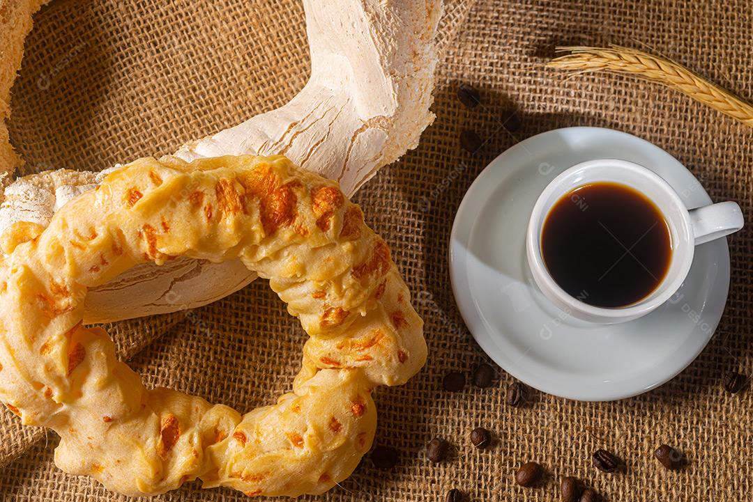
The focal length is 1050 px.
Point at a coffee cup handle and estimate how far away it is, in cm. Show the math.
Location: (715, 221)
Opposite edges: (693, 228), (742, 212)
Size in the image = √((742 − 693)² + (228 − 212)²) = 52 px
Physical size ≈ 2.0 cm
Depth = focal length × physical size / size in the image = 1050 × 2.0 / 52 = 40.4 cm
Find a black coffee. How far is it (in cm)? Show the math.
Location: (606, 244)
Opposite edges: (546, 217), (666, 271)
Size in the image = √((666 − 546)² + (271 − 217)²) = 132 px
Physical size ≈ 5.5 cm
Depth = focal length × physical size / size in the image = 1050 × 5.5 / 132 = 43.8 cm
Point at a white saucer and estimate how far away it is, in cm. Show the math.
Location: (537, 319)
Opposite edges: (477, 179), (671, 377)
Size in the image = √((671 − 477)² + (377 − 179)²) = 277 px
Physical size ≈ 12.1 cm
Depth = focal length × physical size / size in the image = 1050 × 12.1 / 277 = 45.9 cm
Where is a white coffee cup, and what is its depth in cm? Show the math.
Location: (668, 208)
Opposite edges: (527, 252), (741, 214)
Size in the image = √((741 − 527)² + (252 − 214)²) = 217 px
Physical size ≈ 8.7 cm
Depth = focal length × physical size / size in the image = 1050 × 8.7 / 217 = 42.1 cm
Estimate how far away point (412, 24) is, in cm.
41.1
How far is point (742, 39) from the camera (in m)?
0.487
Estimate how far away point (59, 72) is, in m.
0.481
